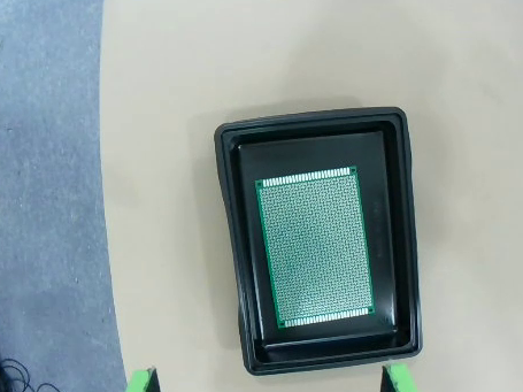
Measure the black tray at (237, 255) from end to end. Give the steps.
True size ≈ 19.2 cm
Edges: (308, 113), (338, 366)
Apparent size = √((338 - 308)² + (366 - 113)²) = 255 px
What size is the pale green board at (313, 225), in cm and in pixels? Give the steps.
True size ≈ 11.9 cm
Edges: (305, 174), (328, 320)
Apparent size = √((328 - 305)² + (320 - 174)²) = 148 px
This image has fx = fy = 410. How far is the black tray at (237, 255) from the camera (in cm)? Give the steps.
Distance from the camera = focal length · true size / apparent size = 410 · 19.2 / 255 = 30.9 cm
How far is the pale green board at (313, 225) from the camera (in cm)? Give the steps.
Distance from the camera = focal length · true size / apparent size = 410 · 11.9 / 148 = 33.0 cm
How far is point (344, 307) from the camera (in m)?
0.329
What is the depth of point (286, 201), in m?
0.318
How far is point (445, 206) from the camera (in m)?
0.320
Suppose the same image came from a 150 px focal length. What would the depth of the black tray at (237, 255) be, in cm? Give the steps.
Distance from the camera = focal length · true size / apparent size = 150 · 19.2 / 255 = 11.3 cm
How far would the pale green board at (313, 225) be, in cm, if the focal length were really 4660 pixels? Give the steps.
Distance from the camera = focal length · true size / apparent size = 4660 · 11.9 / 148 = 374.7 cm
